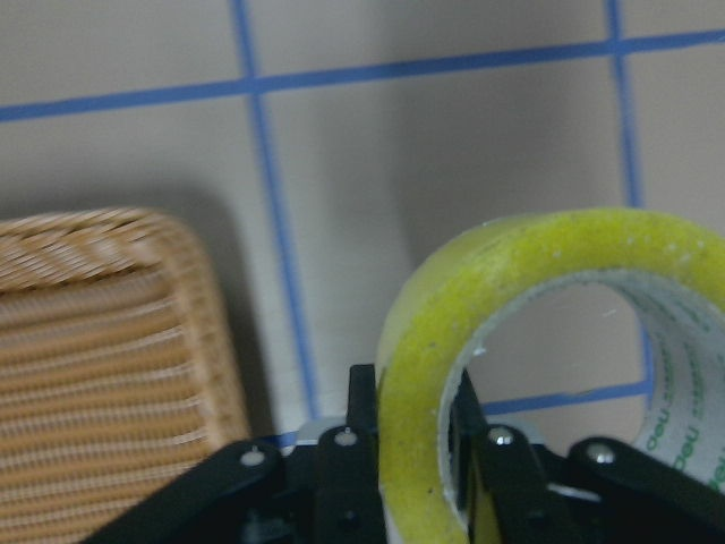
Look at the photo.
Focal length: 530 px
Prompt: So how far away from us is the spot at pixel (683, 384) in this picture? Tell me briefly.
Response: Approximately 16.3 centimetres.

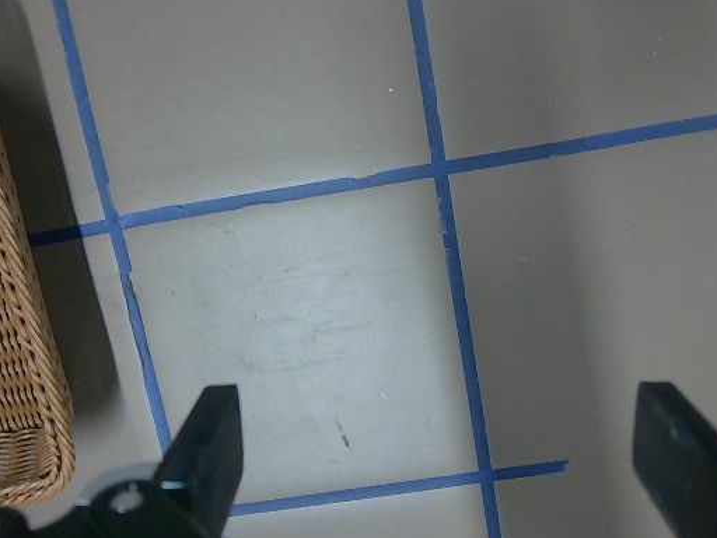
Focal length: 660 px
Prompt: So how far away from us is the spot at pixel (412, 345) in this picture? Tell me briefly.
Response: Approximately 48.0 centimetres.

